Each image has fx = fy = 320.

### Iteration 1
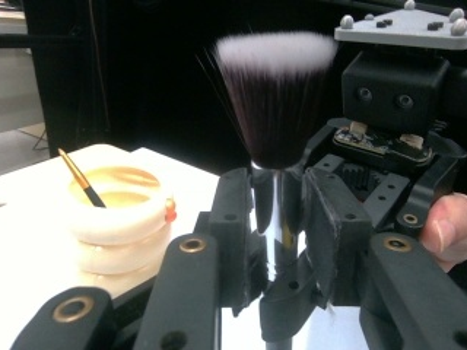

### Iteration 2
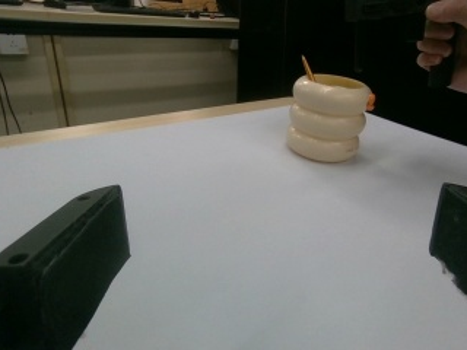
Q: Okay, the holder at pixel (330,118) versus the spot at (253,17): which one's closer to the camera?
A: The holder at pixel (330,118), I think.
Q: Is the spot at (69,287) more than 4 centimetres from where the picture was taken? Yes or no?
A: yes
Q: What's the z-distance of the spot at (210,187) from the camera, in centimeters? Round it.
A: Roughly 34 centimetres.
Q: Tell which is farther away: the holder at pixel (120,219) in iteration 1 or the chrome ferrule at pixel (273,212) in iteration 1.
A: I think the holder.
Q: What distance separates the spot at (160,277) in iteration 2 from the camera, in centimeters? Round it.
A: 23 centimetres, roughly.
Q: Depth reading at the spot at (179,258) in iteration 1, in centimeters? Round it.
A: Around 7 centimetres.
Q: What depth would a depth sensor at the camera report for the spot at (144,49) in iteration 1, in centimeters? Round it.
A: Close to 129 centimetres.
